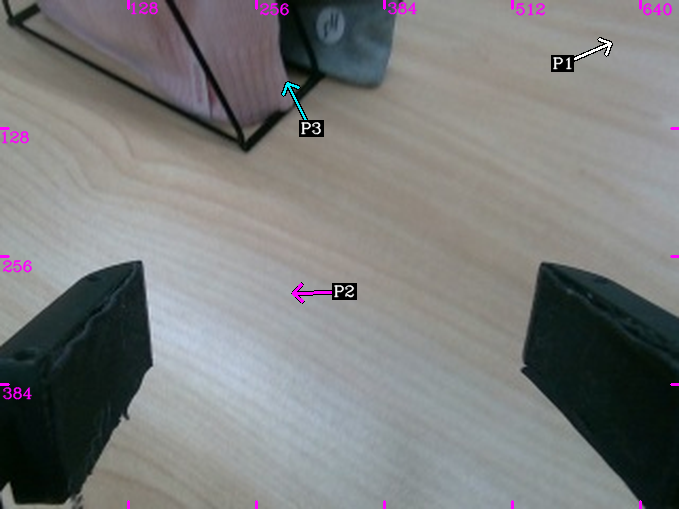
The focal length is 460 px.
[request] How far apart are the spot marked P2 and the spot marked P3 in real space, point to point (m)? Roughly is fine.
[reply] Roughly 0.11 m.
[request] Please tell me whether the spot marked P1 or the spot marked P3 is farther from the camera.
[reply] It's the spot marked P1.
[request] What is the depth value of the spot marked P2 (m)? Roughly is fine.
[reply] It's 0.19 m away.
